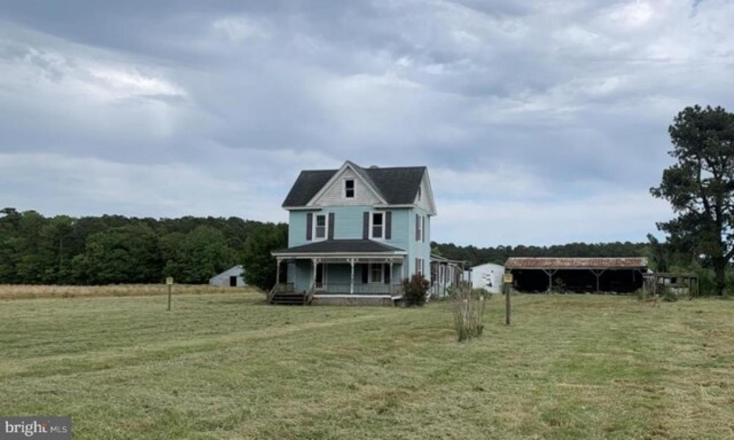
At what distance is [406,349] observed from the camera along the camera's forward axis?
477 inches

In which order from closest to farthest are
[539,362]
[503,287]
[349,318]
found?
[539,362]
[349,318]
[503,287]

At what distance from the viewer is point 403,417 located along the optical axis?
22.2 feet

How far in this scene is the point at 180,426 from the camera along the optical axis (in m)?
6.15

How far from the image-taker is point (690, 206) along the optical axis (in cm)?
4356

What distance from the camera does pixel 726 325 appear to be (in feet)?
61.7

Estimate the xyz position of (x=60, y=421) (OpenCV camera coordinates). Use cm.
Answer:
(-281, 185, 588)

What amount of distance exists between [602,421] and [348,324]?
39.4 feet

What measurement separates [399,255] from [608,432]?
26.0 m

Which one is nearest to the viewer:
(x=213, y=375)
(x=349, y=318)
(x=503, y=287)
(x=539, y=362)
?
(x=213, y=375)

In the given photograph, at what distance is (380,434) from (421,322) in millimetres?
12915

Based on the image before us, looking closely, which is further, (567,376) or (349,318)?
(349,318)

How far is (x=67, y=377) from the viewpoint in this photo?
8.40 meters

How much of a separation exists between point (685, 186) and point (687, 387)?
3839 cm

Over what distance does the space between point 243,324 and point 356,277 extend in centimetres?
1690

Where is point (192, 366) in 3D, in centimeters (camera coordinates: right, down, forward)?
(-257, 217, 945)

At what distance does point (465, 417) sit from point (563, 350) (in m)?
6.53

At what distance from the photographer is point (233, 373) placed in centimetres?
884

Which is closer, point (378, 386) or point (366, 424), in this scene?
point (366, 424)

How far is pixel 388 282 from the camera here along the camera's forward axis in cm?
3428

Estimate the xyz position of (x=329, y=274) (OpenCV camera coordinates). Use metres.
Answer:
(-2.06, 3.00, 35.00)

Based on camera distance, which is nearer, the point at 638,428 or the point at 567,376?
the point at 638,428

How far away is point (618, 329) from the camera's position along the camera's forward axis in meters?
17.9
